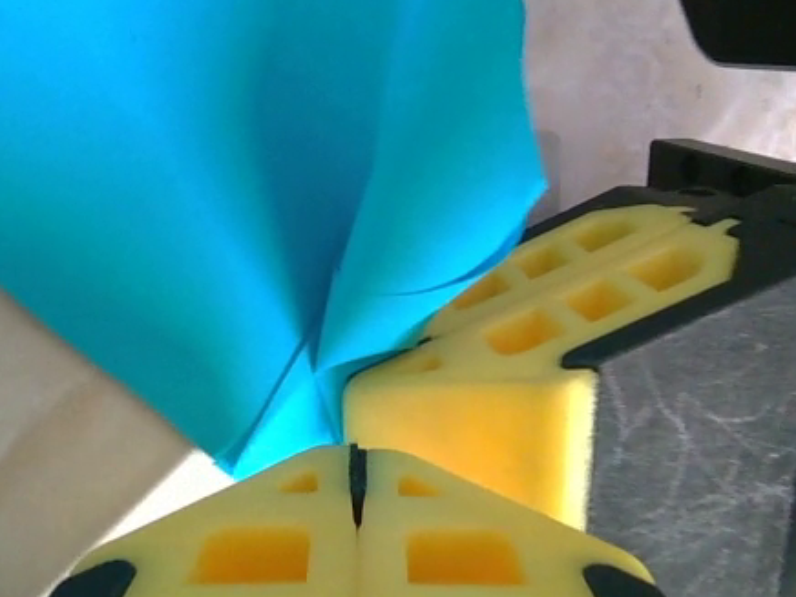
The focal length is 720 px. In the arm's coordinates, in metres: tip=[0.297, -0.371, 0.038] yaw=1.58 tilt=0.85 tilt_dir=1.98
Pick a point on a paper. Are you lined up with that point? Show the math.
Paper: pixel (146, 57)
Going straight down, the gripper lands at: (260, 438)
Error right in the image ≈ -0.016 m
Error up in the image ≈ 0.055 m
Image right, in the arm's axes = (cos(yaw), sin(yaw)) = (cos(1.58), sin(1.58)) = (-0.009, 1.000)
Image up, in the arm's axes = (-sin(yaw), cos(yaw)) = (-1.000, -0.009)
Move = error right × image right + error up × image up = -0.016 × (-0.009, 1.000) + 0.055 × (-1.000, -0.009) = (-0.055, -0.016) m
New position = tip + move = (0.297, -0.371) + (-0.055, -0.016) = (0.242, -0.387) m
Distance to move = √((-0.055)² + (-0.016)²) = 0.057 m
Lined up (within 0.02 m)? 0.057 ≥ 0.02, so no
